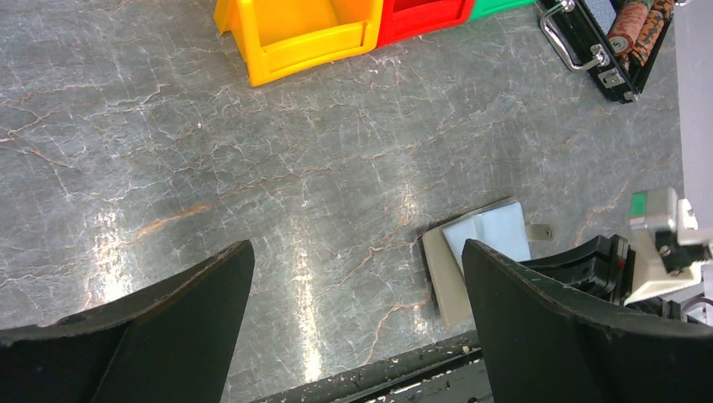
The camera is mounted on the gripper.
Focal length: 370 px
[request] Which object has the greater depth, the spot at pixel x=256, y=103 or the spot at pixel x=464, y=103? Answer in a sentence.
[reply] Between the spot at pixel x=256, y=103 and the spot at pixel x=464, y=103, the more distant from the lens is the spot at pixel x=464, y=103.
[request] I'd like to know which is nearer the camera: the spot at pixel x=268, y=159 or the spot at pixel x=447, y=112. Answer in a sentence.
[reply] Of the spot at pixel x=268, y=159 and the spot at pixel x=447, y=112, the one in front from the camera's view is the spot at pixel x=268, y=159.
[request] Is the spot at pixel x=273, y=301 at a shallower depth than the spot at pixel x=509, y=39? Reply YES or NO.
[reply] YES
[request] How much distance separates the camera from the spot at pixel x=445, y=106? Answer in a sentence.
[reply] Seen from the camera, the spot at pixel x=445, y=106 lies at a depth of 0.402 meters.
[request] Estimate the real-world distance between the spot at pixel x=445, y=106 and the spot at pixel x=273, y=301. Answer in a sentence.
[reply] The spot at pixel x=445, y=106 and the spot at pixel x=273, y=301 sit about 0.270 meters from each other.
